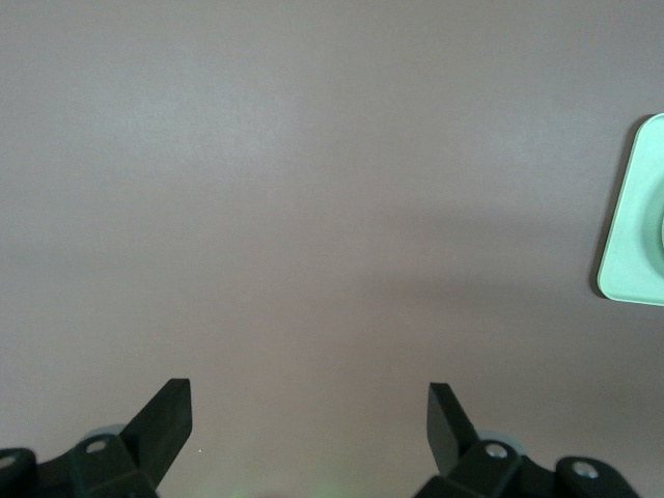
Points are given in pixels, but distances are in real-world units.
Query: Measure the straight-line distance from the spot at pixel (571, 417) to the spot at pixel (419, 82). Answer in a sentence.
Result: I get 570 mm.
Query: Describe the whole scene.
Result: The view is mostly an empty, smooth grey surface with soft reflections and faint shadows. A pale green item with rounded corners is cut off by the right edge and casts a dark shadow along its left side. Two black gripper fingers with visible screws reach in from the bottom, with nothing held between them.
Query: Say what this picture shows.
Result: A plain greyish surface is seen with two black gripper fingers at the bottom and part of a mint-green, round-cornered item at the right edge.
Query: Which sits in front relative to the camera, the spot at pixel (139, 434) or the spot at pixel (571, 417)? Answer in a sentence.
Result: The nearer one is the spot at pixel (139, 434).
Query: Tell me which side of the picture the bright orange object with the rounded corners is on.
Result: The object with rounded corners is on the right side, but it is mint green, not orange.
Query: In three-dimensional space, how far apart are the tray @ (634, 228) and the spot at pixel (330, 249)? Tell me briefly.
Result: About 440 mm apart.
